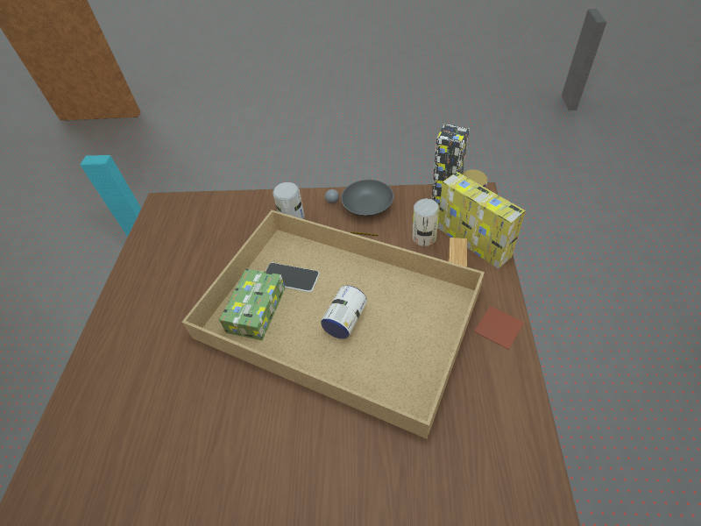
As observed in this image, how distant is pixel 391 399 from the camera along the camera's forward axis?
0.974m

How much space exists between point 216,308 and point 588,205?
1.995 metres

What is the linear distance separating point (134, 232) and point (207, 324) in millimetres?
449

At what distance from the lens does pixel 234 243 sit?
1.309 metres

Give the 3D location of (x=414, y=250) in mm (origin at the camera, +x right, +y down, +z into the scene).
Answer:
(174, -35, 1241)

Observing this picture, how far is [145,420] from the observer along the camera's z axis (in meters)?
0.988

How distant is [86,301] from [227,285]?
1.384 meters

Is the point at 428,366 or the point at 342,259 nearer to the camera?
the point at 428,366

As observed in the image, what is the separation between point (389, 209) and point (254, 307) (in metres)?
0.512

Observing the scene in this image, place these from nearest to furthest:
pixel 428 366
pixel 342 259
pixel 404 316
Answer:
pixel 428 366
pixel 404 316
pixel 342 259

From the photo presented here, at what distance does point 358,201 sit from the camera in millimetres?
1377

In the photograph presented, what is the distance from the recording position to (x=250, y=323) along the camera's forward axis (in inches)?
41.40

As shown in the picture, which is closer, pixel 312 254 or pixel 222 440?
pixel 222 440

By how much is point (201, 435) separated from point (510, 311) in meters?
0.755

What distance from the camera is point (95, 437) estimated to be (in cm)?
97.2

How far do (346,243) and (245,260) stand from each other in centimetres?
27.5

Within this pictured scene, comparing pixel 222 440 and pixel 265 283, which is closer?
pixel 222 440

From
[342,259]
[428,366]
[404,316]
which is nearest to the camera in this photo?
[428,366]

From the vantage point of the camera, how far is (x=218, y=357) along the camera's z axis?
1074 millimetres

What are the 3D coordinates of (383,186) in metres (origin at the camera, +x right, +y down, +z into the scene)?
(0.099, -0.232, 1.375)

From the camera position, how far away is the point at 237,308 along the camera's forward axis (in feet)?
3.553

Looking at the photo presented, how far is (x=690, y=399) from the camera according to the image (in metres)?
1.667

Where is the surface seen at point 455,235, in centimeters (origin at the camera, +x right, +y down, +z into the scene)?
(28.6, -7.5, 124.2)
